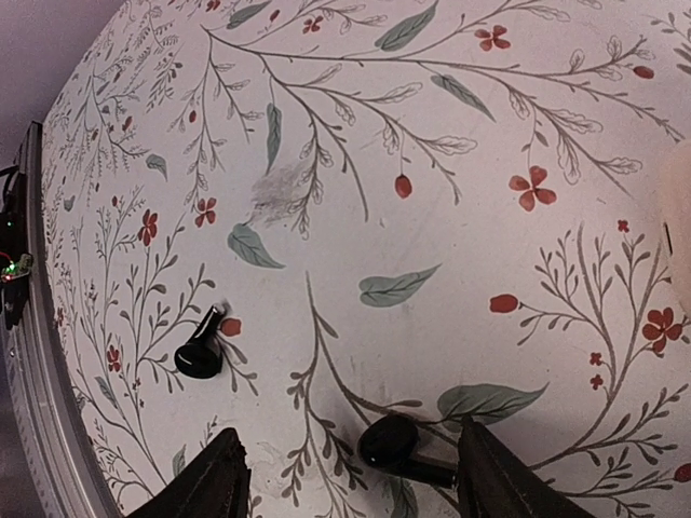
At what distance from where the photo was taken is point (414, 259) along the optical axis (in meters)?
0.11

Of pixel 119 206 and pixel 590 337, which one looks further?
pixel 119 206

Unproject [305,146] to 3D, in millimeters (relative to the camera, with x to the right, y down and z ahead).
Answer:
(-16, -43, 139)

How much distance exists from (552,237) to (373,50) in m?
0.10

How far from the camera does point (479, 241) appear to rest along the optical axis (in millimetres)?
105

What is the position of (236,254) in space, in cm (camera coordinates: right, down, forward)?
(-4.4, -0.1, 14.4)

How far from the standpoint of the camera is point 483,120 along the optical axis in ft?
0.36

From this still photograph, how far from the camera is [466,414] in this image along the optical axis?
9.7cm

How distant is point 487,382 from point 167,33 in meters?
0.30

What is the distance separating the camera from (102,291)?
18.8 cm

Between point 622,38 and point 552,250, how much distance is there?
8.9 centimetres

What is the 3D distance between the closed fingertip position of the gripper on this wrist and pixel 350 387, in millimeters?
23

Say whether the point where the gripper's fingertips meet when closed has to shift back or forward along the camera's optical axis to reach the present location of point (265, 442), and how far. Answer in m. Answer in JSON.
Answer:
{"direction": "forward", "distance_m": 0.030}

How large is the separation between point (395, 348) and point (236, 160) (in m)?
0.10

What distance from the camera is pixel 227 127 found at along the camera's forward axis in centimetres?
16.2

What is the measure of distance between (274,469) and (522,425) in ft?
0.29

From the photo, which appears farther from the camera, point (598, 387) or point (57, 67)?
point (57, 67)

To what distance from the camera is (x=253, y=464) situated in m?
0.12

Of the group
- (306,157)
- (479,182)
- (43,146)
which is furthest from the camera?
(43,146)

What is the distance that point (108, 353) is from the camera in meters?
0.17

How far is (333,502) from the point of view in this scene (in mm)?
108

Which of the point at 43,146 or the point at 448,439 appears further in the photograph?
the point at 43,146

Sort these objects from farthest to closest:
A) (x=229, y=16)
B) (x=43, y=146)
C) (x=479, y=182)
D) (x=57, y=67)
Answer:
(x=57, y=67), (x=43, y=146), (x=229, y=16), (x=479, y=182)

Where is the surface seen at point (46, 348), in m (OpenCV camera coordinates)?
(-0.242, 0.074, 0.222)

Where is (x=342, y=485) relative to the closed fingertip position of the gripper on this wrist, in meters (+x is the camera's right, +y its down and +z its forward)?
(-0.003, 0.025, 0.014)

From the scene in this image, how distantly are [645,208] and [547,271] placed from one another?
0.123 feet

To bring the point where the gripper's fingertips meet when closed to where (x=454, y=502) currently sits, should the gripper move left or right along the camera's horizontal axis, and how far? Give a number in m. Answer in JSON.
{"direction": "right", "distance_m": 0.031}
